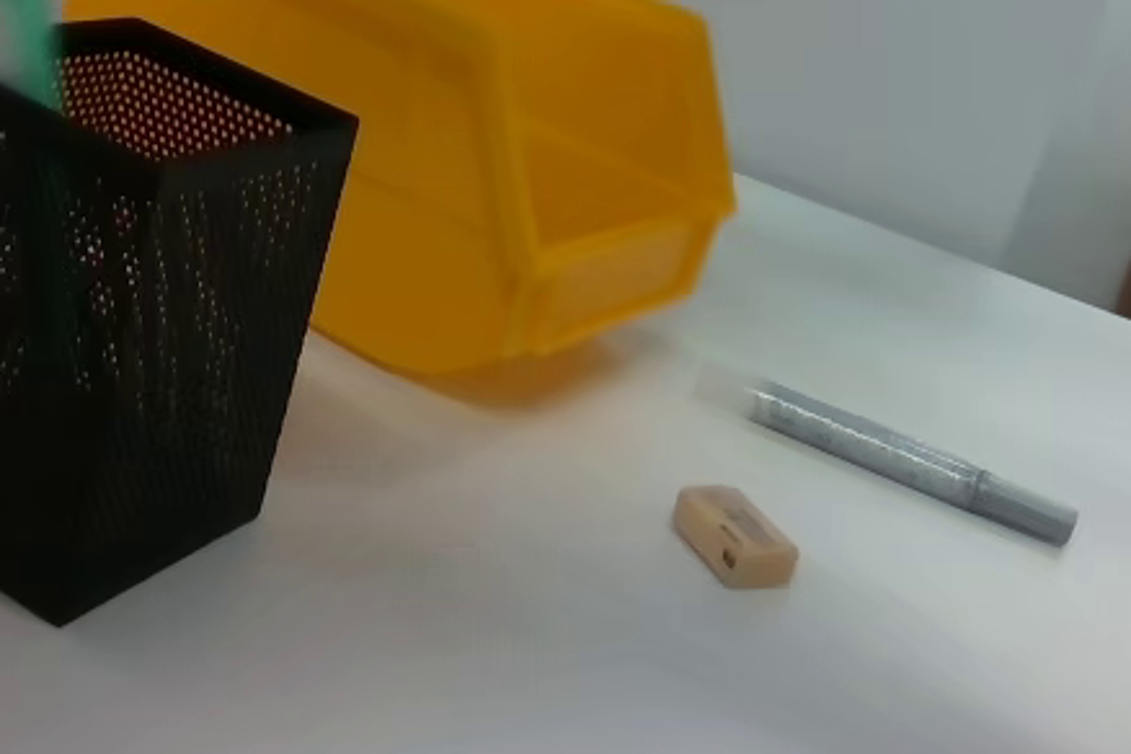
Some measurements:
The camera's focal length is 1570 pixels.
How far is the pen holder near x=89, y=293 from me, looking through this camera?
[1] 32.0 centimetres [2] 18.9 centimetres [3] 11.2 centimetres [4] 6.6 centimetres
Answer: [1] 32.0 centimetres
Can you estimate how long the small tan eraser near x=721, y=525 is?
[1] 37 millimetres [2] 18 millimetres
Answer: [1] 37 millimetres
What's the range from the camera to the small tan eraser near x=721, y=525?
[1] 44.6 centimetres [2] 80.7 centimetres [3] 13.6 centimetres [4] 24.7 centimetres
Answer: [1] 44.6 centimetres
